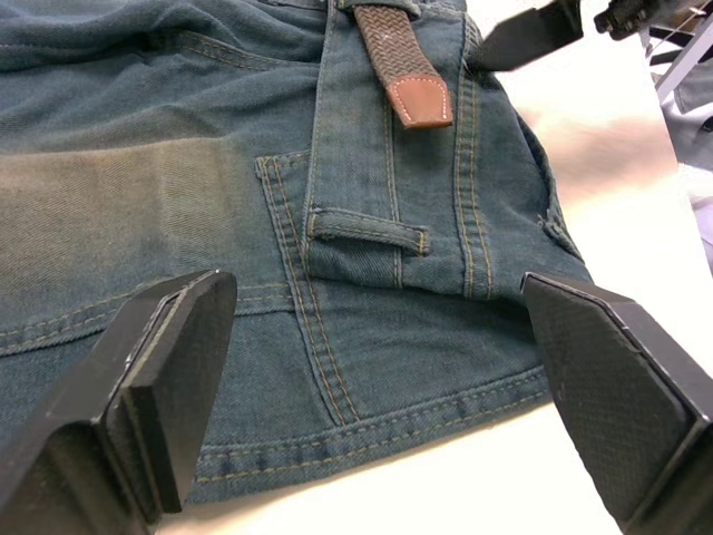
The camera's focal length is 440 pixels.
What's the range from the camera to the surface at (20, 231)?
Roughly 21.2 cm.

Tell me the distance from the viewpoint to the surface at (273, 300).
Roughly 21.0 cm.

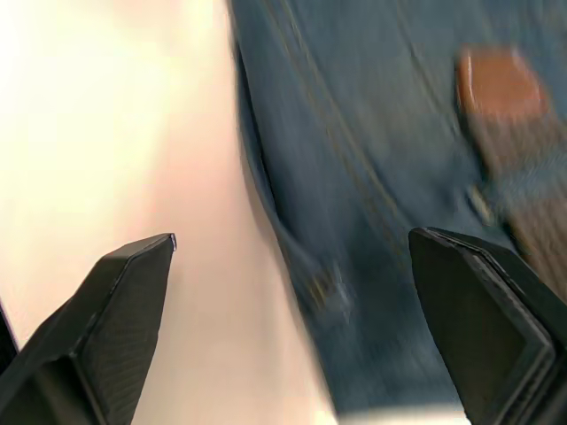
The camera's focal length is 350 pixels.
What's the range from the camera to the surface at (539, 73)?
Roughly 13.5 cm.

Tell me the distance from the viewpoint to the surface at (342, 28).
Roughly 14.6 cm.

